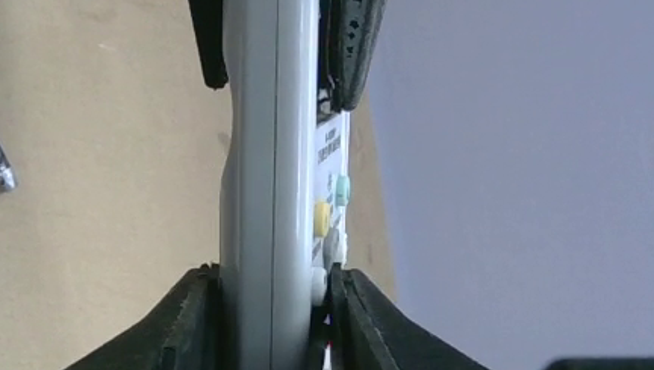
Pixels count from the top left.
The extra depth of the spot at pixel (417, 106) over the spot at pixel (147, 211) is 40 cm.
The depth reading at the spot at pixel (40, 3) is 32 cm.
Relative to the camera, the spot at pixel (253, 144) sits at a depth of 11 cm.
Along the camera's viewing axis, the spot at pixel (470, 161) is 77 cm out.
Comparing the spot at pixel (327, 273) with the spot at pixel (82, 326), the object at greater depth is the spot at pixel (82, 326).
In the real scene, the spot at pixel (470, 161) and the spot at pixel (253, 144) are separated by 68 cm, point to point.
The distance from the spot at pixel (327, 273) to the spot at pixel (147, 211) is 28 cm.
